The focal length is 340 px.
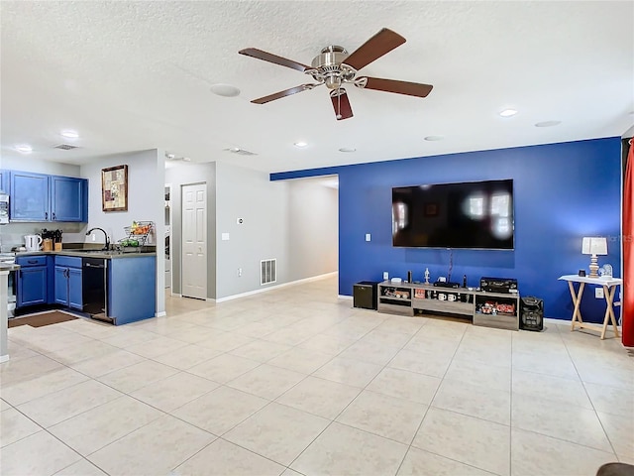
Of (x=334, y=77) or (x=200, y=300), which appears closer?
(x=334, y=77)

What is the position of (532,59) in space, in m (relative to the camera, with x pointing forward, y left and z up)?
(2.35, -1.50, 1.24)

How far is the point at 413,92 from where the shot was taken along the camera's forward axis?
2389 millimetres

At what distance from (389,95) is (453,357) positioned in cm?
263

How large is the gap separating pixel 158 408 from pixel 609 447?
2927 mm

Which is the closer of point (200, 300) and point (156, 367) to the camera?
point (156, 367)

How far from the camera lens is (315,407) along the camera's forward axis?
2477 millimetres

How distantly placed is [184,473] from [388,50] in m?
2.52

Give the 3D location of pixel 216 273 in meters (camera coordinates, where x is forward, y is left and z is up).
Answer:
(5.96, 1.77, -0.62)

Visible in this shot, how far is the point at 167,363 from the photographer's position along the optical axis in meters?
3.26

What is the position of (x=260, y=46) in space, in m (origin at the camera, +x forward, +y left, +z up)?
(2.21, 0.37, 1.26)

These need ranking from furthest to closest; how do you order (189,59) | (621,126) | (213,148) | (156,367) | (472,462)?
(213,148) > (621,126) > (156,367) > (189,59) > (472,462)

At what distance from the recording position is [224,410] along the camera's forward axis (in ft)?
8.00

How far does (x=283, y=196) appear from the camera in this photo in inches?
297

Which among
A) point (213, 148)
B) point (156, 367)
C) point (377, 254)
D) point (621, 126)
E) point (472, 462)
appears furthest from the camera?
point (377, 254)

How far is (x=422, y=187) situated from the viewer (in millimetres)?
5246

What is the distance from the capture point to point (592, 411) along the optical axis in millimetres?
2412

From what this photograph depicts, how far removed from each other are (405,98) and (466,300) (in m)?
3.08

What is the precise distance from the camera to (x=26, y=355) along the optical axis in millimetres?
3447

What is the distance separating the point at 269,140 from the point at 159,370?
3.00m

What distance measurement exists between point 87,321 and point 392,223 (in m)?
4.79

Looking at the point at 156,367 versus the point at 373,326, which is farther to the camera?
the point at 373,326

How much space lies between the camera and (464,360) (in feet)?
11.0
